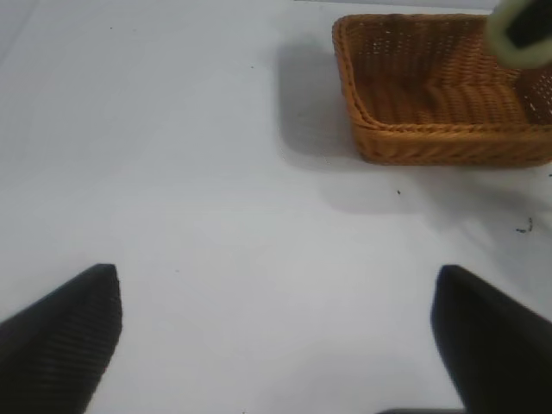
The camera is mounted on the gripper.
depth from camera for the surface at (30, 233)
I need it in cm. Approximately 39.3 cm
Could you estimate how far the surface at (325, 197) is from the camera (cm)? Approximately 42.7 cm
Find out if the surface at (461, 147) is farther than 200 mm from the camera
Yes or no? Yes
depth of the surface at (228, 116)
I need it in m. Approximately 0.487 m
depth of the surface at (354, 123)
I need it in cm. Approximately 40.4 cm
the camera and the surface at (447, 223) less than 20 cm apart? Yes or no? No
